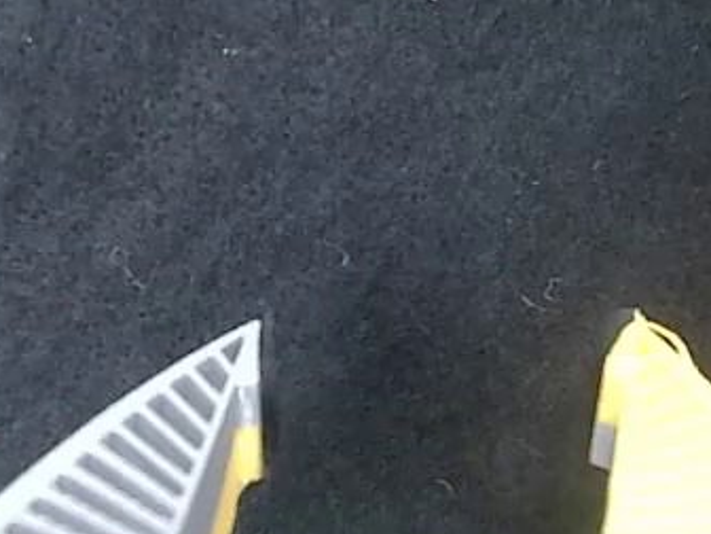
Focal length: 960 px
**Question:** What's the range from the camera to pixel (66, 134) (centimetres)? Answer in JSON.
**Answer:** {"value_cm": 14.4}

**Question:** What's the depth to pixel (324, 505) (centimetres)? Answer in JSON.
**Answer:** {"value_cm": 15.3}

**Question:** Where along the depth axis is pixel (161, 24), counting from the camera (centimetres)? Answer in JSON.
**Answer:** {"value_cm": 14.4}

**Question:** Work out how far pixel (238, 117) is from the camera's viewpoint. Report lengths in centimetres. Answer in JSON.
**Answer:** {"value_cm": 14.6}

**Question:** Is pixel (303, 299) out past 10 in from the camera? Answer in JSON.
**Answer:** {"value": false}

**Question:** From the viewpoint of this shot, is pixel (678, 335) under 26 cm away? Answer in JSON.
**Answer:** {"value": true}

